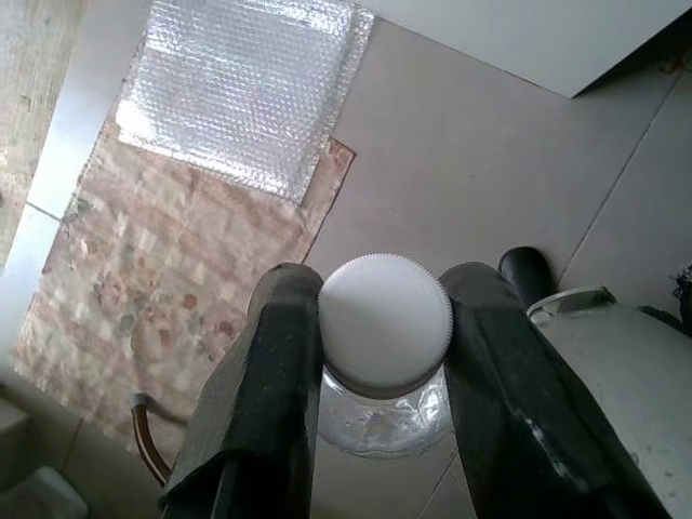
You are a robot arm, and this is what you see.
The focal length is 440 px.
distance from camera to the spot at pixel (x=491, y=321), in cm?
7.1 cm
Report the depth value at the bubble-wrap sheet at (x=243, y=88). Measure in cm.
63.6 cm
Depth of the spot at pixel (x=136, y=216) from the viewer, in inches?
28.0 in
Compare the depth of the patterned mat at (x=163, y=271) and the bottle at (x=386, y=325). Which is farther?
the patterned mat
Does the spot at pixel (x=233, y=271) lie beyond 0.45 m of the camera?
yes
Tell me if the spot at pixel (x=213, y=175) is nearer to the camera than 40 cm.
no
